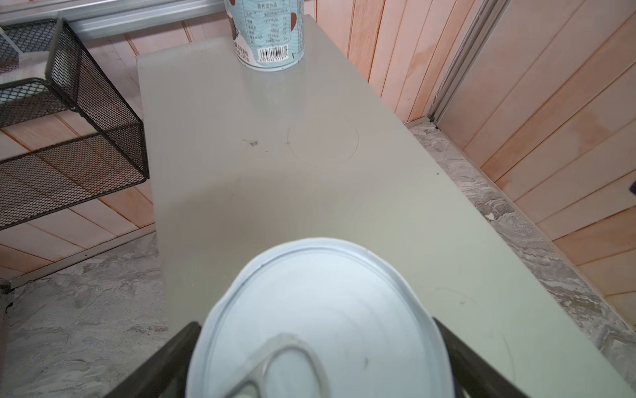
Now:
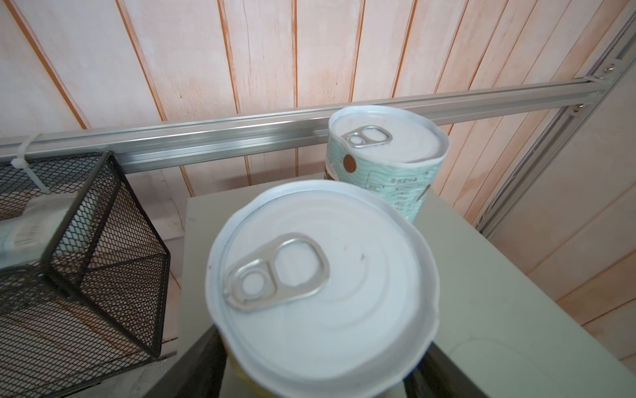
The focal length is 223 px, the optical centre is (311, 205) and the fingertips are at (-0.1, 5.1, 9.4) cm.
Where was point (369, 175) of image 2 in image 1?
[243, 4]
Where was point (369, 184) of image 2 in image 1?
[246, 12]
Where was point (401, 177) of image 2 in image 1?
[263, 2]
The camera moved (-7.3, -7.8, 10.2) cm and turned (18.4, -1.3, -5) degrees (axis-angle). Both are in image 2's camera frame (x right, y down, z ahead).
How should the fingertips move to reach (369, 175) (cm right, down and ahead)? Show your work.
Same point in image 1: (243, 4)
Lens distortion: small
Without the rotation = (243, 4) rotated by (-18.4, 1.3, 5) degrees = (272, 104)
Shift in x = 272 - 369 = -97 px
Pixels from centre = 272 - 311 = -39 px
Depth = (focal length * move right - pixels from centre * move ahead) / shift = (223 * (-7.3) - (-39) * 10.2) / (-97) = (-1627.9 - (-397.8)) / (-97) = -1230.1 / (-97) = 12.7 cm
Right of the camera = (x - centre x) * depth / focal length = (369 - 311) * 12.7 / 223 = 3.3 cm
Down from the camera = (y - centre y) * depth / focal length = (175 - 205) * 12.7 / 223 = -1.7 cm
Offset = (right, down, depth) - fingertips = (3.3, -1.7, 12.7) - (-0.1, 5.1, 9.4) = (3.4, -6.8, 3.3) cm
Between the fingers? no
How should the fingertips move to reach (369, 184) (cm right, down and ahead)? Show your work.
Same point in image 1: (246, 12)
Lens distortion: small
Without the rotation = (246, 12) rotated by (-18.4, 1.3, 5) degrees = (274, 110)
Shift in x = 274 - 369 = -95 px
Pixels from centre = 274 - 311 = -37 px
Depth = (focal length * move right - pixels from centre * move ahead) / shift = (223 * (-7.3) - (-37) * 10.2) / (-95) = (-1627.9 - (-377.4)) / (-95) = -1250.5 / (-95) = 13.2 cm
Right of the camera = (x - centre x) * depth / focal length = (369 - 311) * 13.2 / 223 = 3.4 cm
Down from the camera = (y - centre y) * depth / focal length = (184 - 205) * 13.2 / 223 = -1.2 cm
Offset = (right, down, depth) - fingertips = (3.4, -1.2, 13.2) - (-0.1, 5.1, 9.4) = (3.5, -6.3, 3.8) cm
Between the fingers? no
